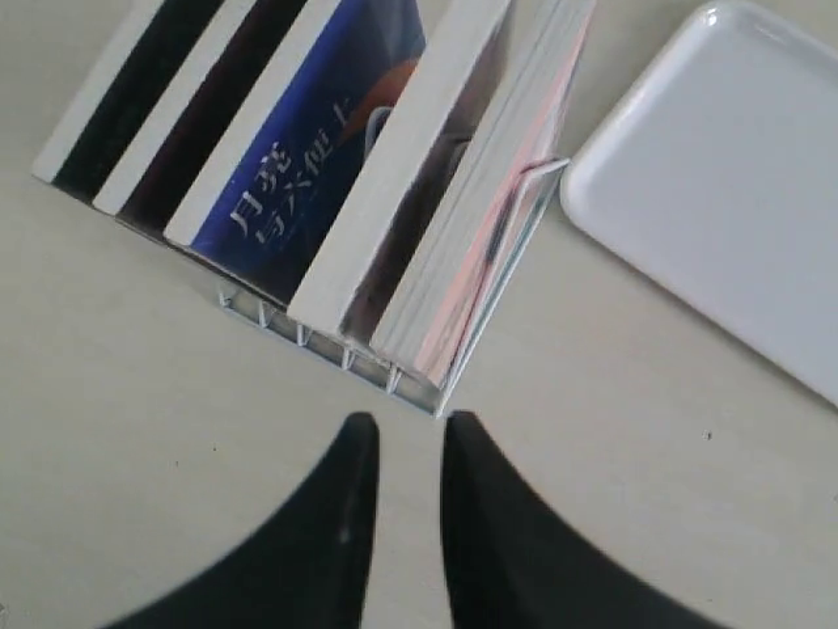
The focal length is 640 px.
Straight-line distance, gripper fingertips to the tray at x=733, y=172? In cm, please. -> 37.8 cm
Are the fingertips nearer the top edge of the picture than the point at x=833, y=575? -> yes
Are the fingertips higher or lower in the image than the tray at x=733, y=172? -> lower
